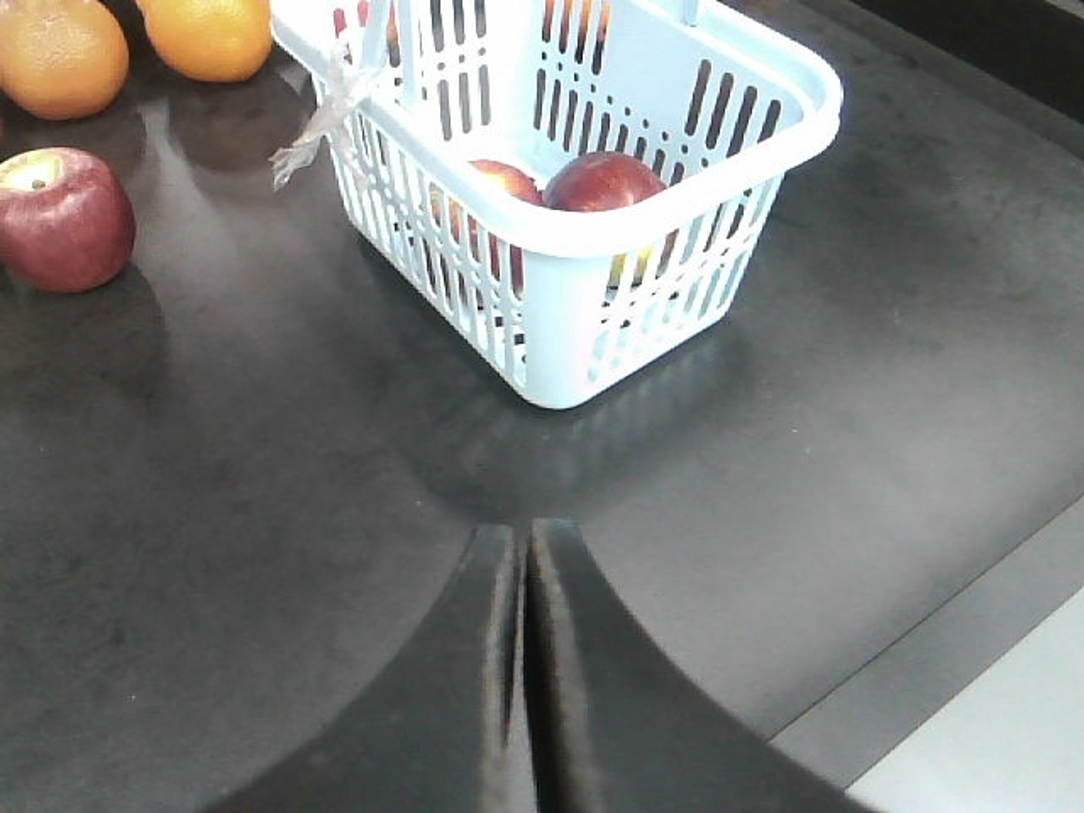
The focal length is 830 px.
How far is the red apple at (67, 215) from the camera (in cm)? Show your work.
Real size ≈ 8.2 cm
Edge pixels: (67, 148), (67, 292)
Size in the image = 292 - 148 = 144 px
Distance = focal length * real size / size in the image = 830 * 8.2 / 144 = 47.3 cm
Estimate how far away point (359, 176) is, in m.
0.470
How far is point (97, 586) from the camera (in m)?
0.379
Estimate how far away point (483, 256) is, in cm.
38.9
